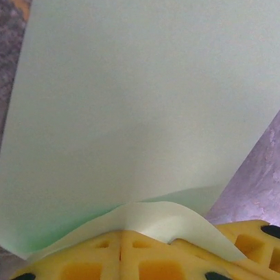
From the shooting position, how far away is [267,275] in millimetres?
89

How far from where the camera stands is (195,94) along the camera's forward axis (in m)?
0.076

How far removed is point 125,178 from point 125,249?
0.020m

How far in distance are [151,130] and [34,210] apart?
3.5 centimetres

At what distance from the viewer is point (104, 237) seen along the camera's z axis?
8.2 centimetres

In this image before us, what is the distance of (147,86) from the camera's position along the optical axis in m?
0.063

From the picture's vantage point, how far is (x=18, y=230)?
0.061m

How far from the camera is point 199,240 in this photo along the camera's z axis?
10.1 centimetres

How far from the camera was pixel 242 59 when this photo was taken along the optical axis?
81 millimetres

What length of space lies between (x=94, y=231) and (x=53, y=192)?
2.3cm

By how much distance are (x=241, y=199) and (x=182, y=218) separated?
0.241 feet

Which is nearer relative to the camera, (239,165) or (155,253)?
(155,253)

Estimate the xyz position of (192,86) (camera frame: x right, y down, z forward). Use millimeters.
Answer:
(14, -14, 73)

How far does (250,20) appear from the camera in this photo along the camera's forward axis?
0.242ft

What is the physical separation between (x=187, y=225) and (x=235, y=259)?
2.1 cm

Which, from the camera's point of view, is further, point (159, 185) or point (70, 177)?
point (159, 185)

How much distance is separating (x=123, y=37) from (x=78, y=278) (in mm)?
61

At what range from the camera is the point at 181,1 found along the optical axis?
57mm

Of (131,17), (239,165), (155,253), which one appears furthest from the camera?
(239,165)

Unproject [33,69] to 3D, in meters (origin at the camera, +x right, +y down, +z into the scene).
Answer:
(-0.018, -0.012, 0.045)

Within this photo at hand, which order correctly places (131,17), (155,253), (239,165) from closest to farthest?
(131,17), (155,253), (239,165)

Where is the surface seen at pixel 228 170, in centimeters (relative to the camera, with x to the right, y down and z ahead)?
(3.7, 1.3, 11.7)

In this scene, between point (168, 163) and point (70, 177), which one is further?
point (168, 163)
